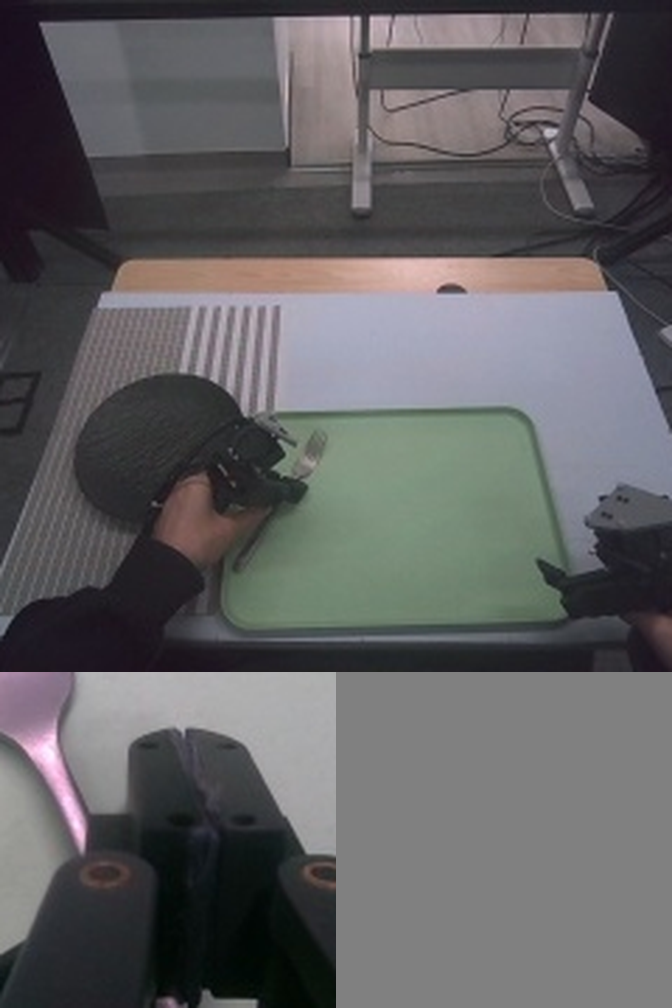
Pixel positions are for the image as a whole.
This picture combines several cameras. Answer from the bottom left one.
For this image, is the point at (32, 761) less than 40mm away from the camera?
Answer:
no
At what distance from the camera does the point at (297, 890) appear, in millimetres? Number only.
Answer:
74
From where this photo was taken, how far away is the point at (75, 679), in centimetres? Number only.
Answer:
11.4
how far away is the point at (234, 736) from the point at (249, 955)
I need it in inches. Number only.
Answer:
2.0
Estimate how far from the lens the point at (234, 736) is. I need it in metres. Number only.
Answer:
0.120
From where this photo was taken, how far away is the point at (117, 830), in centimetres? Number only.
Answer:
8.7
